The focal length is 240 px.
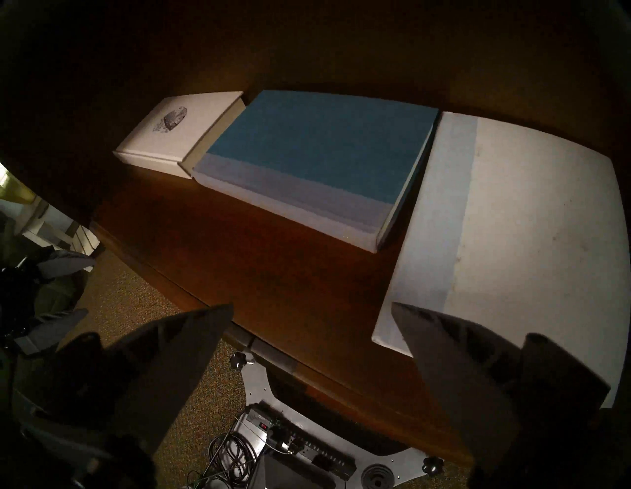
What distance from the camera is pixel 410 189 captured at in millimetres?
221

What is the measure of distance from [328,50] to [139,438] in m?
0.330

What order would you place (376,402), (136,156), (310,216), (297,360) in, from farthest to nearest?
(136,156) > (310,216) > (297,360) > (376,402)

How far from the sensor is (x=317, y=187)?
213 millimetres

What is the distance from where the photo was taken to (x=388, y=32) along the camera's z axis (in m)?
0.195

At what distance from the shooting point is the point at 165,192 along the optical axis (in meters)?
0.333

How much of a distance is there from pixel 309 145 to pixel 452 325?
212 mm

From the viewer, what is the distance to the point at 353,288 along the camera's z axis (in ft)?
0.639

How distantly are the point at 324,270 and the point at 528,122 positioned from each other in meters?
0.254

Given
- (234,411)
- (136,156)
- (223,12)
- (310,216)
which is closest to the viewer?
(310,216)

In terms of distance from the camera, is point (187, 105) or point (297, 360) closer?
point (297, 360)

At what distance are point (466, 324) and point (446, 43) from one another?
242mm

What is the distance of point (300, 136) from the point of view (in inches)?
9.88

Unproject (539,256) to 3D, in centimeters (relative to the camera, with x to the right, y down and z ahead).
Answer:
(16.2, 1.0, 14.5)

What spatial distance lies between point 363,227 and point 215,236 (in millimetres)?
167

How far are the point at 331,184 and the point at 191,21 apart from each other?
0.311m

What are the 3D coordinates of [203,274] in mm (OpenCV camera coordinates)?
(-112, 33, 243)

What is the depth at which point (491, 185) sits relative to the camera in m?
0.180

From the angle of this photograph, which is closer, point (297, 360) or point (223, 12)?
point (297, 360)

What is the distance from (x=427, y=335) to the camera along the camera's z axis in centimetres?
8.5

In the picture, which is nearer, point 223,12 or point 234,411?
point 223,12

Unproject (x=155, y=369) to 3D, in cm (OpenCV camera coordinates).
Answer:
(-4.4, 3.6, 6.0)

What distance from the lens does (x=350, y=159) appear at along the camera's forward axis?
21.7 centimetres
